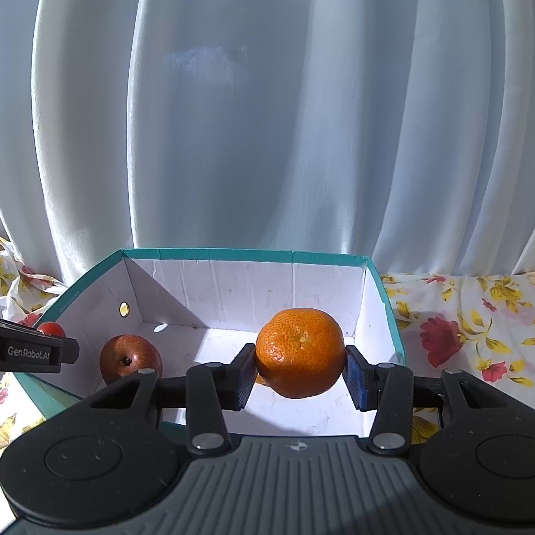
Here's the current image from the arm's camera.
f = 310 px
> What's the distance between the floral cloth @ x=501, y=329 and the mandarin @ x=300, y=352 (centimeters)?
37 cm
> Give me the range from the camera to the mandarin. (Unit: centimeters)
12 cm
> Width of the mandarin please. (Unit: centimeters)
4 cm
